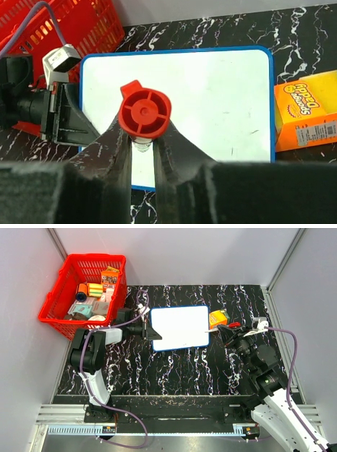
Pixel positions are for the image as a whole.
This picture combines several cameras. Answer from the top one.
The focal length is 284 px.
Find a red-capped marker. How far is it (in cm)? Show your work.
Position in the image: (144, 111)
Endpoints: (119, 110), (170, 115)
Size in pixels = √((170 − 119)² + (115 − 110)²) = 51 px
Actual size ≈ 1.8 cm
Distance from the camera = focal length × actual size ÷ size in pixels = 284 × 1.8 ÷ 51 = 10.0 cm
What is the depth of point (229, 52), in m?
0.381
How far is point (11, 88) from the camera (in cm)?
46.9
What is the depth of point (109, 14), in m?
0.780
